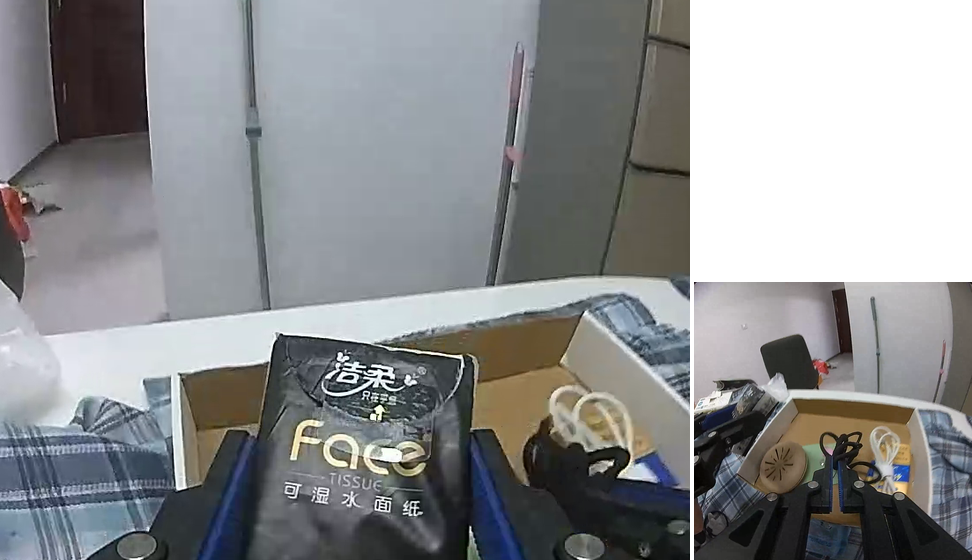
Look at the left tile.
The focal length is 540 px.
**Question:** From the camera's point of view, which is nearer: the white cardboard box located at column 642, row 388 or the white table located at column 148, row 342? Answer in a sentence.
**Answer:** Between the white cardboard box located at column 642, row 388 and the white table located at column 148, row 342, the lens is nearest to the white cardboard box.

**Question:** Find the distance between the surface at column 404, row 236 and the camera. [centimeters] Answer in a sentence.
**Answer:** The camera sees the surface at column 404, row 236 at a depth of 145.0cm.

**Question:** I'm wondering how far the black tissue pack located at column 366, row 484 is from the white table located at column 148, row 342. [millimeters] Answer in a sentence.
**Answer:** distance from the white table located at column 148, row 342 to the black tissue pack located at column 366, row 484 is roughly 281mm

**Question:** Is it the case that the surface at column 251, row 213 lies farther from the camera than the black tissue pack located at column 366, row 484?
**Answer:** Yes

